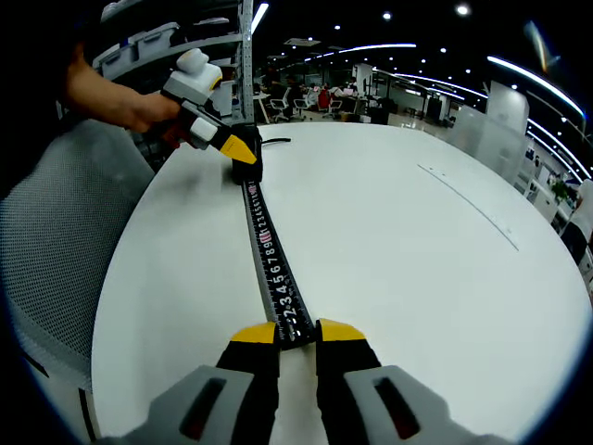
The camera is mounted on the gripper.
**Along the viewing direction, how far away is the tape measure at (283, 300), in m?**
About 0.131 m from the camera.

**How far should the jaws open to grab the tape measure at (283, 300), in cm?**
Around 2.7 cm across.

